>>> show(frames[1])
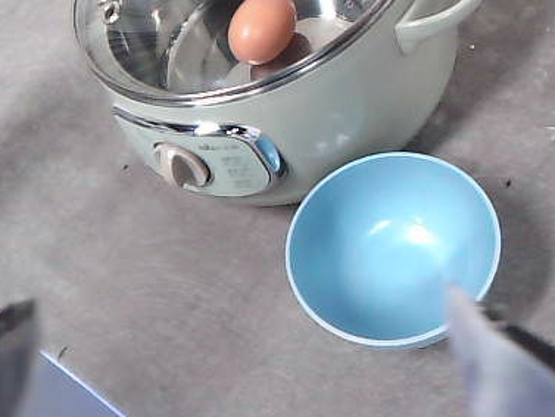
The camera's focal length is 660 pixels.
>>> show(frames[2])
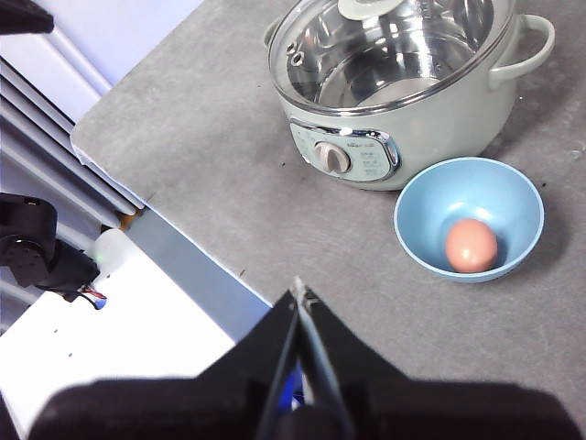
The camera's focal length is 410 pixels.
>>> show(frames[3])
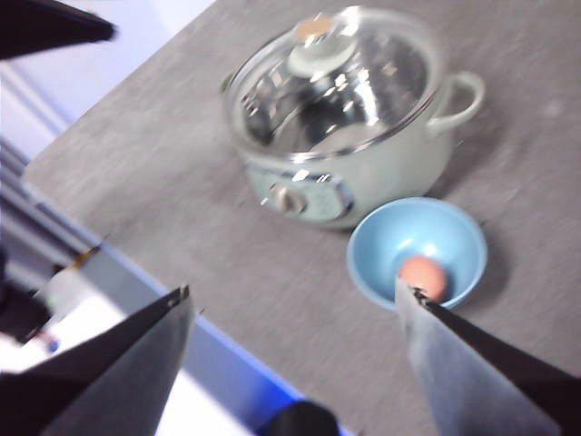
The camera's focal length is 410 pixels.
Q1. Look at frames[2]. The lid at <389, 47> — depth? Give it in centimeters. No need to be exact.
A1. 49

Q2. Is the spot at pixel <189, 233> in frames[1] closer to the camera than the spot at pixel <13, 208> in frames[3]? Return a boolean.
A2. true

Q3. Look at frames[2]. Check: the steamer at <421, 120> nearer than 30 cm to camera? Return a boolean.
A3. false

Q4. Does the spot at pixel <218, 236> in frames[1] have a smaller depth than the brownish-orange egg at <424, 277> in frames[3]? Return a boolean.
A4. false

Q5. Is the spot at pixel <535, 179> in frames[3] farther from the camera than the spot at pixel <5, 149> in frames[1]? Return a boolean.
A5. false

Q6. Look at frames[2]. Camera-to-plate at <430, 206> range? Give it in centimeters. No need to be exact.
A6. 41

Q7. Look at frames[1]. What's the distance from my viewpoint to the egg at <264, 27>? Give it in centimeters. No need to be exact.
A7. 45

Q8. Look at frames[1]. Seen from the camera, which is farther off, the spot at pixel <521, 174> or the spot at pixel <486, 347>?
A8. spot at pixel <521, 174>

